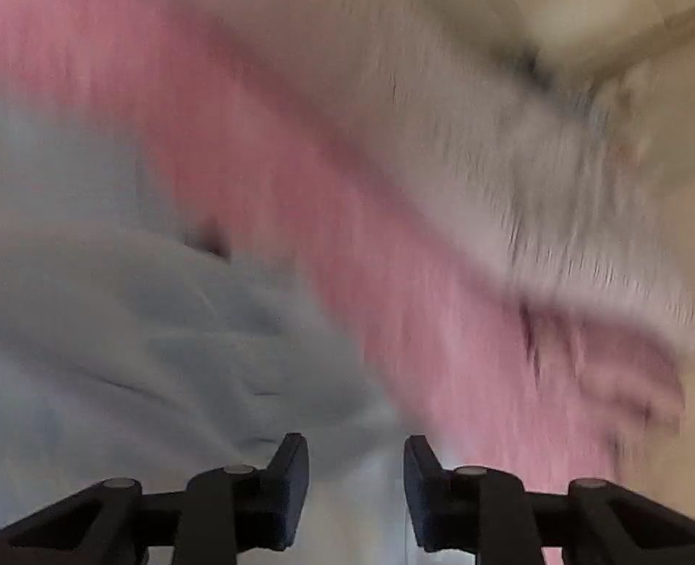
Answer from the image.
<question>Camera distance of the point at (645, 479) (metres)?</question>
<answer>0.995 m.</answer>
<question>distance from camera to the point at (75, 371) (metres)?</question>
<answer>0.251 m.</answer>
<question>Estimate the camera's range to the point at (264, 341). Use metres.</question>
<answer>0.378 m.</answer>
